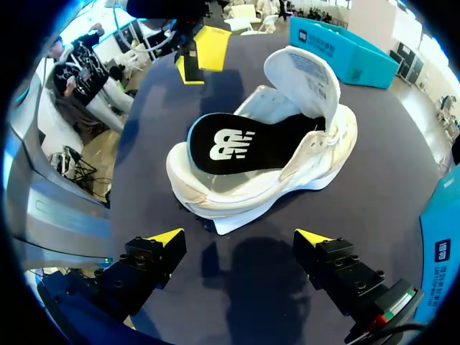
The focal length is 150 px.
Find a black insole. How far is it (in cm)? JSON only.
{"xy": [227, 143], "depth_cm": 13.9}
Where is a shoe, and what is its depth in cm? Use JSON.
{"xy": [231, 200], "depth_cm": 12.0}
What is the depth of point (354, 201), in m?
0.184
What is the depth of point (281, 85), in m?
0.120
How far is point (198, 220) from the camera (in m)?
0.202
